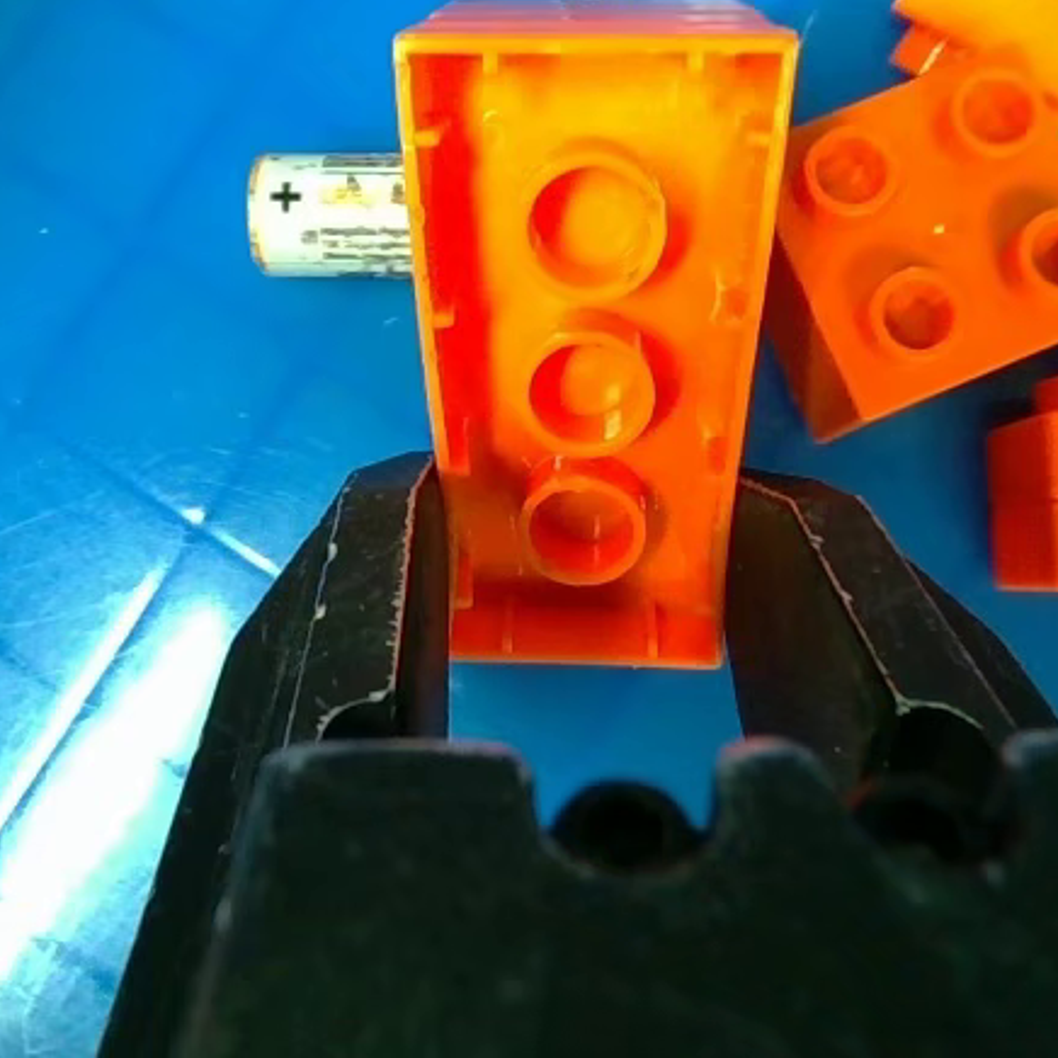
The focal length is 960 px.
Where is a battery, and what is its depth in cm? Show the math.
Location: (328, 217)
Opposite edges: (328, 154), (328, 277)
Size in the image = 277 - 154 = 123 px
Actual size: about 1.4 cm
Depth = focal length * actual size / size in the image = 960 * 1.4 / 123 = 10.9 cm
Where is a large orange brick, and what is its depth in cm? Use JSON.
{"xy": [595, 306], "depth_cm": 9.3}
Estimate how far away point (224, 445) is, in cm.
11.9
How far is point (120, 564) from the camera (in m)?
0.120
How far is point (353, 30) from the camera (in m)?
0.125
